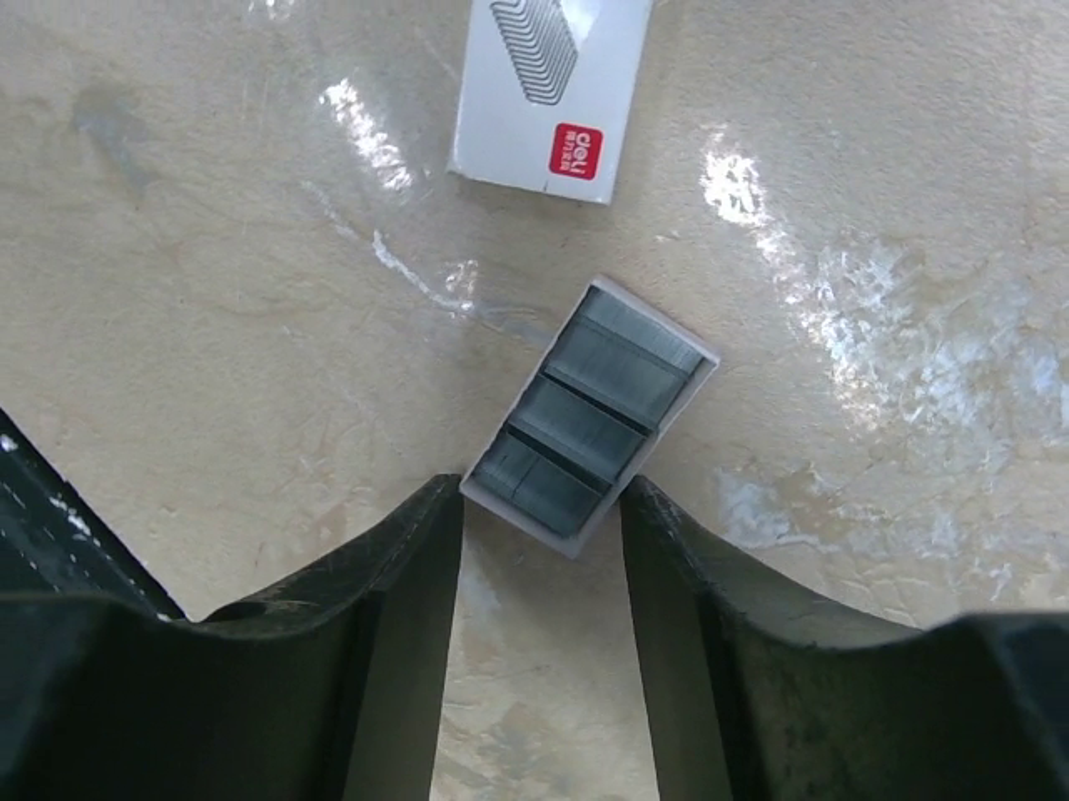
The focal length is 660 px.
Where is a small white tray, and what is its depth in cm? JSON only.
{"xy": [694, 377], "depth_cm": 14.1}
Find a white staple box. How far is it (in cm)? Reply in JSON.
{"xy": [552, 92], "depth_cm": 11.3}
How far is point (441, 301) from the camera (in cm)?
14.2
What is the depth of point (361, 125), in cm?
13.2
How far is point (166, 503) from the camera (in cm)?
16.4
